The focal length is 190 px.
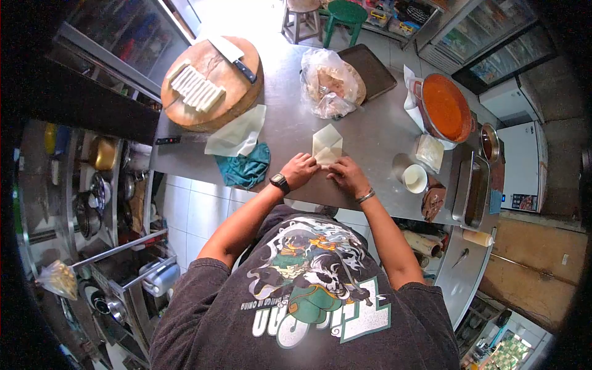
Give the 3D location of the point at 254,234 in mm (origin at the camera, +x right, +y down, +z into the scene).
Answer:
(-119, 120, 448)

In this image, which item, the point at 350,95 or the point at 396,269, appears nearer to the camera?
the point at 396,269

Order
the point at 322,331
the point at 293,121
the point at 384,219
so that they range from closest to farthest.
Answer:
the point at 322,331, the point at 384,219, the point at 293,121

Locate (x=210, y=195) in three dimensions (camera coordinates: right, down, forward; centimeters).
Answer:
(-70.7, 6.9, 133.7)

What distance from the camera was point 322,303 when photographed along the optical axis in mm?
220

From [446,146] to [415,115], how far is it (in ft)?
0.673

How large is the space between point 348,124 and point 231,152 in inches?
15.70

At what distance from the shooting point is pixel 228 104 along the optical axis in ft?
1.678

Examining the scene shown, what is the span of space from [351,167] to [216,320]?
48.0 centimetres

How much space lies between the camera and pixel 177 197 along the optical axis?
1.339m

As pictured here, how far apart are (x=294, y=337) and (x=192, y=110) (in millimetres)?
652

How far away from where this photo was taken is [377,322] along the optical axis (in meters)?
0.187

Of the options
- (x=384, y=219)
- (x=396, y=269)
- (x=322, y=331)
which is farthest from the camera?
(x=384, y=219)

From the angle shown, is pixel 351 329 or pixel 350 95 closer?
pixel 351 329

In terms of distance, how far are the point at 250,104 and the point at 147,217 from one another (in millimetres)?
1202

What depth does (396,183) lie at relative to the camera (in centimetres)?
61.5

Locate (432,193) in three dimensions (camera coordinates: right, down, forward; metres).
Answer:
(0.484, 0.026, 0.587)

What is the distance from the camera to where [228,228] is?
397 mm

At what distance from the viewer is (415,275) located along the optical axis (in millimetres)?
356

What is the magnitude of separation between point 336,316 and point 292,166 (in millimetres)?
399

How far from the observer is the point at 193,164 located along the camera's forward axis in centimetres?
59.4

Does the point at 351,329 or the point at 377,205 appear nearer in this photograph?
the point at 351,329

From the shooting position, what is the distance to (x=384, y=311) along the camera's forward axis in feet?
0.672
